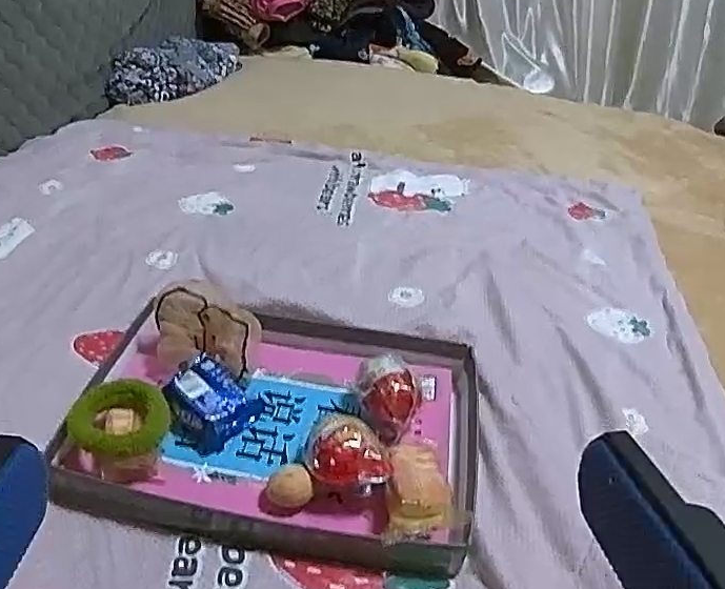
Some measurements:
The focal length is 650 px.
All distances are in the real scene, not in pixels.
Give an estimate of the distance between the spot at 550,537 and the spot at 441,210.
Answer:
It comes to 53.1 centimetres.
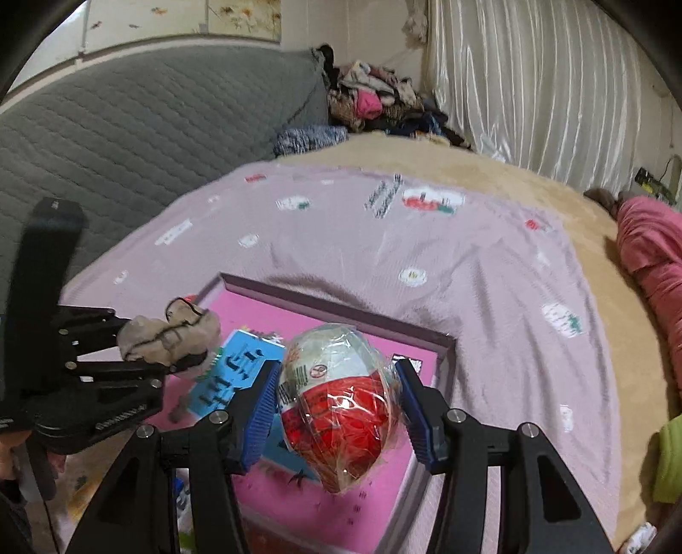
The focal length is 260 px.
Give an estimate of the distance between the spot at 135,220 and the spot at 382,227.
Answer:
It comes to 65.8 centimetres.
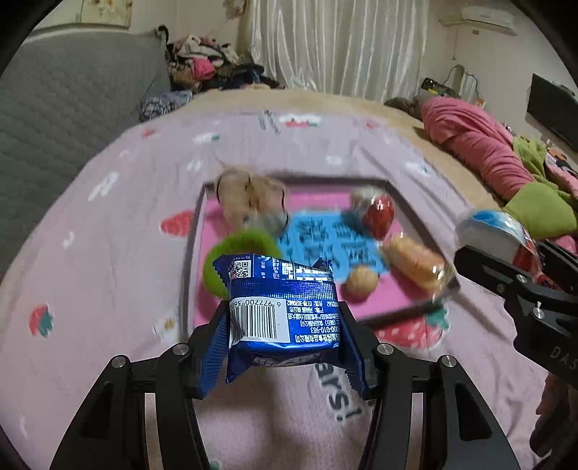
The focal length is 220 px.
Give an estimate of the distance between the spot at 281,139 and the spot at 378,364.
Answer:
It comes to 50.7 centimetres.
